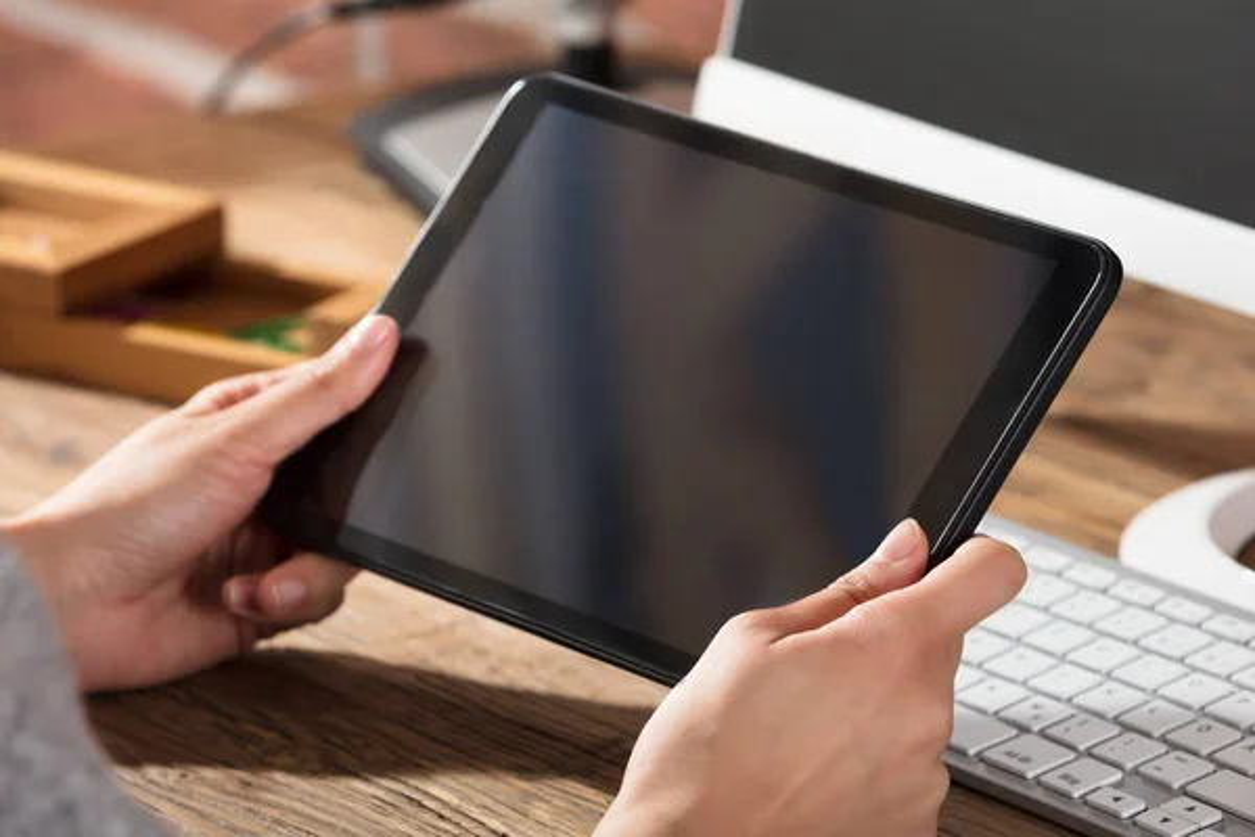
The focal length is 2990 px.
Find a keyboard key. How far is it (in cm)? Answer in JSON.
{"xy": [1028, 756], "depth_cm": 77.1}
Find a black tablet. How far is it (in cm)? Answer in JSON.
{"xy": [687, 379], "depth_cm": 80.4}
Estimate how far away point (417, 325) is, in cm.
84.2
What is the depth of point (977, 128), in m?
0.920
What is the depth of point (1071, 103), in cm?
89.6
